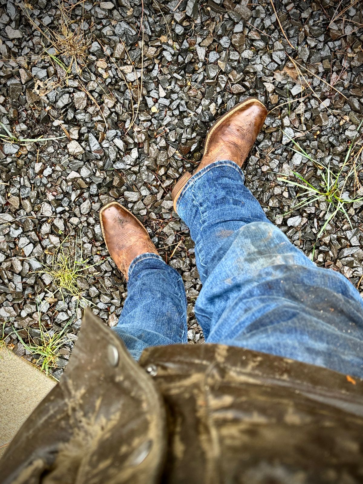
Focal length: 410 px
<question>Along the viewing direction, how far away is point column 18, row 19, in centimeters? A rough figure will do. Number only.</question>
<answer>90</answer>
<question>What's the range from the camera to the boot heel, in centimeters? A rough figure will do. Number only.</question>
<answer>92</answer>
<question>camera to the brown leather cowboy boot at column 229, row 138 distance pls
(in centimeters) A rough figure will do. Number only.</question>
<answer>92</answer>
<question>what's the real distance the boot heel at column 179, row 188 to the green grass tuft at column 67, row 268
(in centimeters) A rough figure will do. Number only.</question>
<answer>33</answer>
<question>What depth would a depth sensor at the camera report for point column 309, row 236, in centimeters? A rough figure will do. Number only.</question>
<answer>97</answer>
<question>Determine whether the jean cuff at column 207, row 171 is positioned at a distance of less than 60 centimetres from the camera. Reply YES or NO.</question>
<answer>NO</answer>
